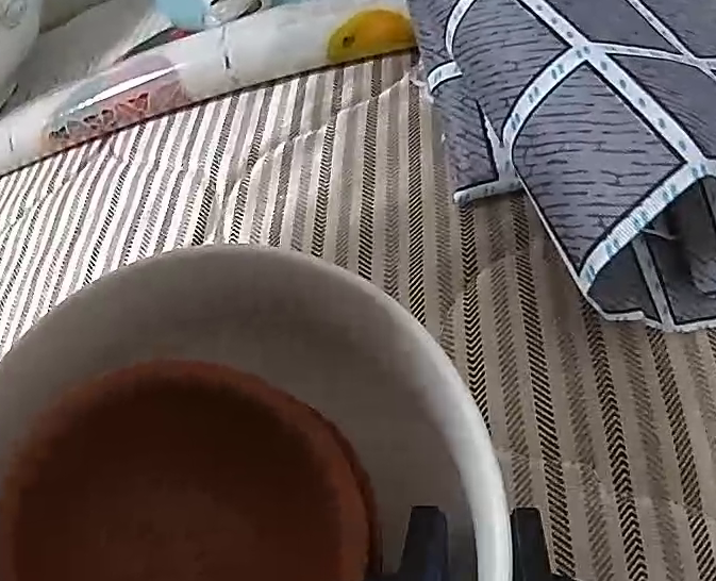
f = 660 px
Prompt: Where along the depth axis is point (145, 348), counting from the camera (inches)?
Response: 5.6

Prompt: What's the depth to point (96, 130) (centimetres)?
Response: 28.5

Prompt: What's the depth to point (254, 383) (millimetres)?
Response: 127

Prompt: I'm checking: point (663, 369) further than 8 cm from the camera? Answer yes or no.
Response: yes

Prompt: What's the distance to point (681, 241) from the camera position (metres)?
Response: 0.157

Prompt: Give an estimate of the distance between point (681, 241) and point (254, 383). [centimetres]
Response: 11.3

